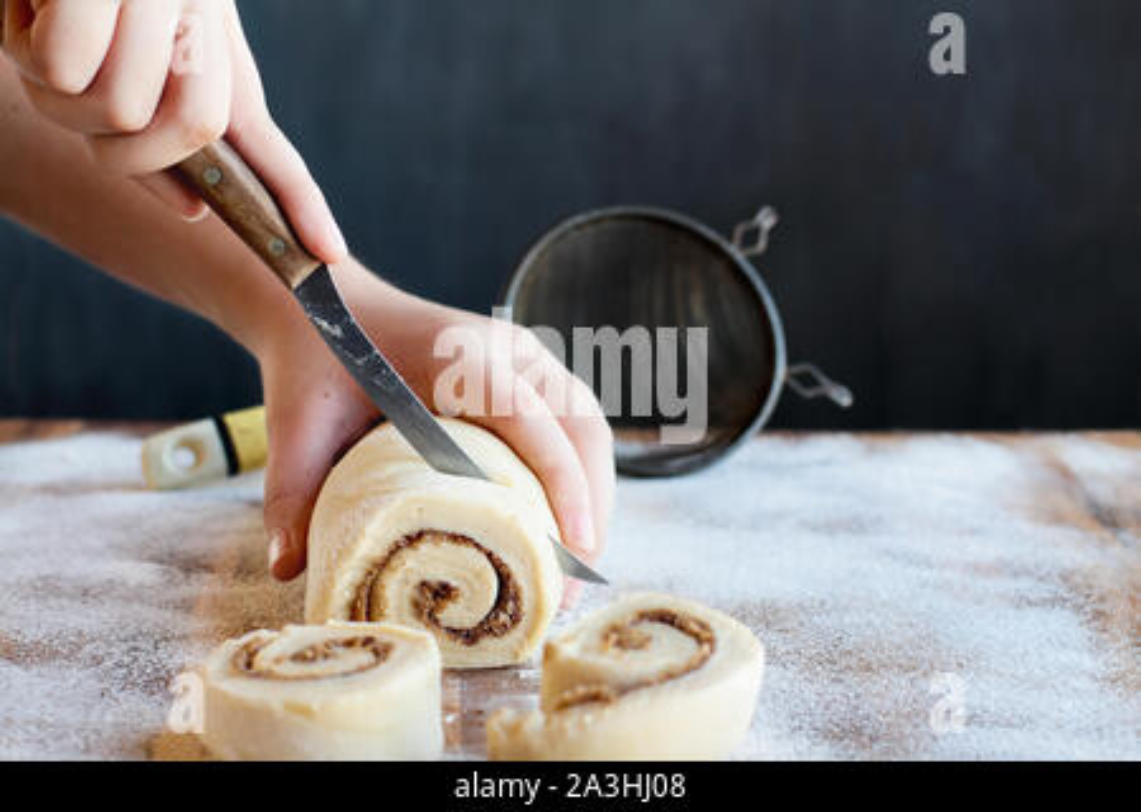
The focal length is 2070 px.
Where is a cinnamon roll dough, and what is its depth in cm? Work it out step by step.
Pixel: (640, 688)
Edges: (488, 729), (761, 653)
Span in pixels = √((761 − 488)² + (729 − 653)²) = 283 px
Real span ≈ 8.0 cm
Depth = focal length × real span / span in pixels = 2070 × 8.0 / 283 = 58.5 cm
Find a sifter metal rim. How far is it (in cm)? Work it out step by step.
Pixel: (749, 275)
Edges: (597, 209), (749, 440)
Span in pixels = √((749 − 597)² + (440 − 209)²) = 277 px
Real span ≈ 11.5 cm
Depth = focal length × real span / span in pixels = 2070 × 11.5 / 277 = 85.9 cm
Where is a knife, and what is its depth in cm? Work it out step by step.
Pixel: (330, 310)
Edges: (199, 153), (579, 579)
Span in pixels = √((579 − 199)² + (579 − 153)²) = 571 px
Real span ≈ 17.8 cm
Depth = focal length × real span / span in pixels = 2070 × 17.8 / 571 = 64.5 cm
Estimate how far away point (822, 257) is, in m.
1.036
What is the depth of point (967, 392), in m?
1.057
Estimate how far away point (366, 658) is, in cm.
58.8
